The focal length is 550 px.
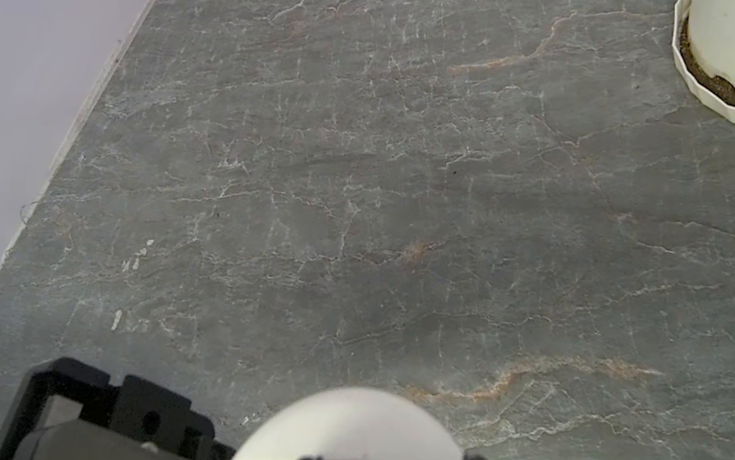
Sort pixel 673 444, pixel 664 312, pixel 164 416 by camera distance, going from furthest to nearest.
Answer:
pixel 664 312 → pixel 673 444 → pixel 164 416

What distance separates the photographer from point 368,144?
497mm

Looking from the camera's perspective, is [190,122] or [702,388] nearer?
[702,388]

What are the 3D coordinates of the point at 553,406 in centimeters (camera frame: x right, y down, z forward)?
(12.3, 10.6, 37.0)

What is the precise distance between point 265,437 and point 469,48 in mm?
458

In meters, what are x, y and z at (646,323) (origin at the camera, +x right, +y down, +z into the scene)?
(0.188, 0.057, 0.370)

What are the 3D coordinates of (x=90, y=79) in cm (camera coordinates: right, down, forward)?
(-33.4, -17.3, 66.8)

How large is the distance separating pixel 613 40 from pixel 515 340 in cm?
25.7

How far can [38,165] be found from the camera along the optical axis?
0.625 meters

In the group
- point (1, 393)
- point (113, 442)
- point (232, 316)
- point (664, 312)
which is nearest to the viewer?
point (113, 442)

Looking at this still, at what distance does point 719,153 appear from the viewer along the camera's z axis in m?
0.395

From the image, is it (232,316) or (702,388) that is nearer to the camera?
(702,388)

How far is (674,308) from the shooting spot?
368mm

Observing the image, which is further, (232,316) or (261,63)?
(261,63)

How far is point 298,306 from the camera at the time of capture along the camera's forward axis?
0.457 m

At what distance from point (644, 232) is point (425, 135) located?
0.620 ft

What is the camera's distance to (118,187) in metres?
0.574

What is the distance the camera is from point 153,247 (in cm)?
52.8

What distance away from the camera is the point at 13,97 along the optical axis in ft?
1.946

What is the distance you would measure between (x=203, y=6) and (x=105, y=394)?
22.66 inches

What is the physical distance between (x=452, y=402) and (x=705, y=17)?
31.7cm

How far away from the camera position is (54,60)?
625 millimetres

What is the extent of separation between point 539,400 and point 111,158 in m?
0.479
